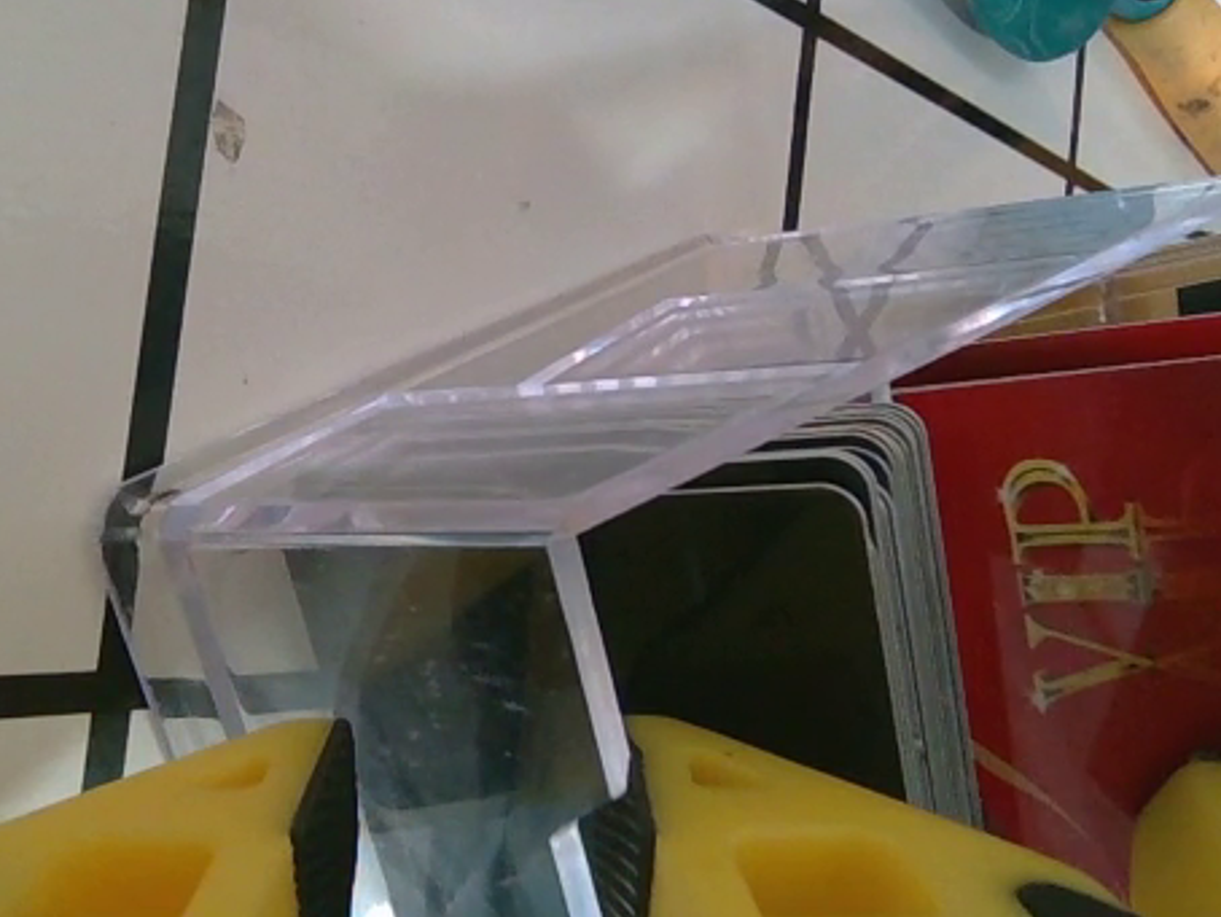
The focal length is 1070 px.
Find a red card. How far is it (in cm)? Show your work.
Pixel: (1128, 514)
Edges: (1099, 372), (1145, 800)
Span in the image = sqrt((1145 - 1099)^2 + (800 - 372)^2) = 430 px
True span: about 4.2 cm
Depth = focal length * true span / span in the image = 1070 * 4.2 / 430 = 10.5 cm
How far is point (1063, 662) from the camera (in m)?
0.104
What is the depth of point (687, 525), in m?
0.086
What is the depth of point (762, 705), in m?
0.087
